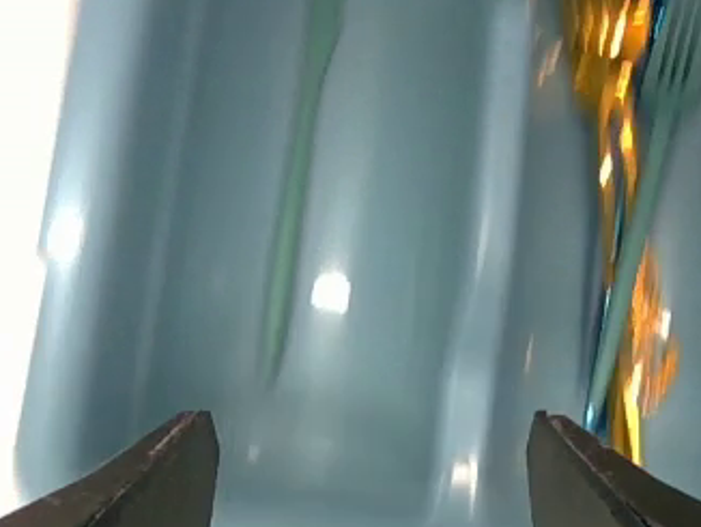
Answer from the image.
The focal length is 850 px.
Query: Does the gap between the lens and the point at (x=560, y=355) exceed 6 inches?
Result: Yes
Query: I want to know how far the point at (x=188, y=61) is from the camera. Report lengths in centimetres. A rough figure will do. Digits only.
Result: 30
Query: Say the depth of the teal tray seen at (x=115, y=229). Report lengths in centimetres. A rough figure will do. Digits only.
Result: 26
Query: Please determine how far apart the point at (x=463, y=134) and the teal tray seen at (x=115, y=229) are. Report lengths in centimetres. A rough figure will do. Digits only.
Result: 12
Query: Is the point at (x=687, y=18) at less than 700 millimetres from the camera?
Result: Yes
